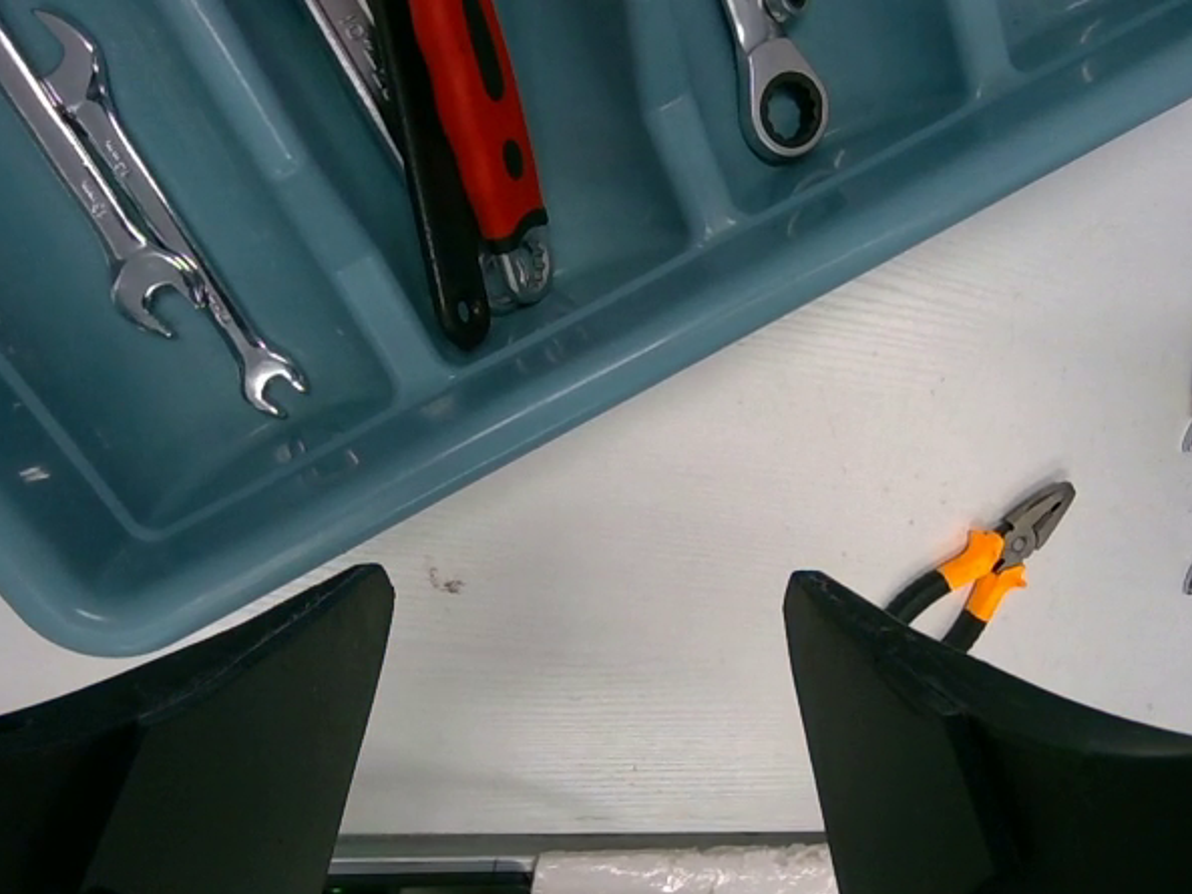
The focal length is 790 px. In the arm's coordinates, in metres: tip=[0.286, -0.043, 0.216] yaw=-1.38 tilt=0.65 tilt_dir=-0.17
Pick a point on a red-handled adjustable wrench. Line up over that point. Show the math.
Red-handled adjustable wrench: pixel (473, 121)
Going straight down, the gripper lands at: (509, 456)
Error right in the image ≈ -0.003 m
Error up in the image ≈ 0.105 m
Image right, in the arm's axes = (cos(yaw), sin(yaw)) = (cos(-1.38), sin(-1.38)) = (0.190, -0.982)
Image up, in the arm's axes = (-sin(yaw), cos(yaw)) = (0.982, 0.190)
Move = error right · image right + error up · image up = -0.003 · (0.190, -0.982) + 0.105 · (0.982, 0.190) = (0.103, 0.023) m
Goal = tip + move = (0.286, -0.043) + (0.103, 0.023) = (0.389, -0.020) m
Length of the move = √(0.103² + 0.023²) = 0.106 m
Lined up before the move (within 0.02 m)? 0.106 ≥ 0.02, so no
